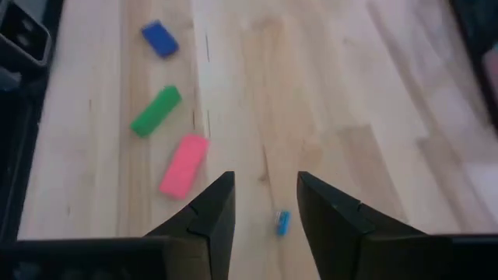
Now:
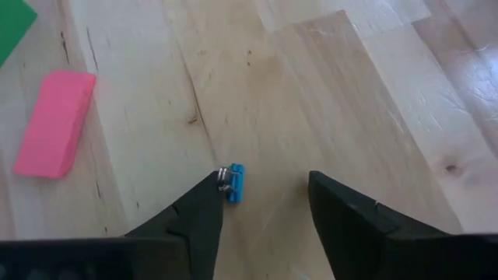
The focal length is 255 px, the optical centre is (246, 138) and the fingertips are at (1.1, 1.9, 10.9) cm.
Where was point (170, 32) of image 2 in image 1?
[257, 120]
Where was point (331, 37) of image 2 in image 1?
[359, 143]
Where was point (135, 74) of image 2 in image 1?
[232, 143]
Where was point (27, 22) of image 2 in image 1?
[176, 103]
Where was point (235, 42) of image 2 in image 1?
[296, 133]
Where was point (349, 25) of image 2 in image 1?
[373, 137]
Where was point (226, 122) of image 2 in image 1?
[283, 184]
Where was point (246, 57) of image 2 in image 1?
[301, 144]
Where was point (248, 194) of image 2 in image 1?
[291, 230]
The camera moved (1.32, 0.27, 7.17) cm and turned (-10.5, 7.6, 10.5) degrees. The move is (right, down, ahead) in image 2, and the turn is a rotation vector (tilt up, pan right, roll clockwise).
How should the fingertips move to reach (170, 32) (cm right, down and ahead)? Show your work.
Same point in image 1: (257, 120)
Lens distortion: small
Without the rotation = (257, 120) rotated by (10.5, -7.6, -10.5) degrees = (215, 73)
Disparity in x = 215 − 170 = 45 px
Pixels from centre = 215 − 246 = -31 px
Depth = (focal length × move right − pixels from centre × move ahead) ÷ disparity = (255 × 1.32 − (-31) × 7.17) ÷ 45 = (336.6 − (-222.27)) ÷ 45 = 558.87 ÷ 45 = 12.4 cm
Right of the camera = (x − centre x) × depth ÷ focal length = (170 − 246) × 12.4 ÷ 255 = -3.7 cm
Down from the camera = (y − centre y) × depth ÷ focal length = (32 − 138) × 12.4 ÷ 255 = -5.2 cm
From the fingertips = (right, down, depth) − fingertips = (-3.7, -5.2, 12.4) − (1.1, 1.9, 10.9) = (-4.8, -7.1, 1.5) cm
Between the fingers? no
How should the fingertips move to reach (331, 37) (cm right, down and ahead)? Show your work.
Same point in image 1: (359, 143)
Lens distortion: small
Without the rotation = (359, 143) rotated by (10.5, -7.6, -10.5) degrees = (317, 80)
Disparity in y = 80 − 37 = 43 px
Pixels from centre = 80 − 138 = -58 px
Depth = (focal length × move down − pixels from centre × move ahead) ÷ disparity = (255 × 0.27 − (-58) × 7.17) ÷ 43 = (68.85 − (-415.86)) ÷ 43 = 484.71 ÷ 43 = 11.3 cm
Right of the camera = (x − centre x) × depth ÷ focal length = (331 − 246) × 11.3 ÷ 255 = 3.8 cm
Down from the camera = (y − centre y) × depth ÷ focal length = (37 − 138) × 11.3 ÷ 255 = -4.5 cm
From the fingertips = (right, down, depth) − fingertips = (3.8, -4.5, 11.3) − (1.1, 1.9, 10.9) = (2.7, -6.4, 0.4) cm
Between the fingers? no
